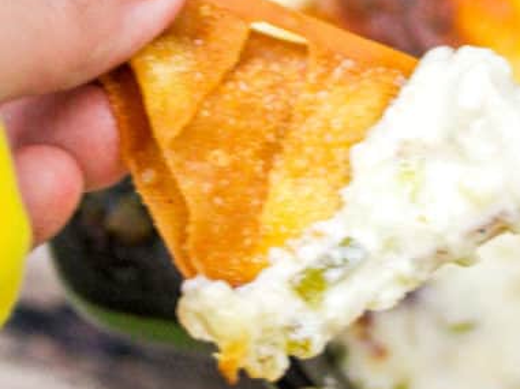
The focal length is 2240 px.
Input: distance camera the fried chip @ column 246, row 124
Options: 151 millimetres | 317 millimetres | 34 millimetres | 72 millimetres
Output: 317 millimetres
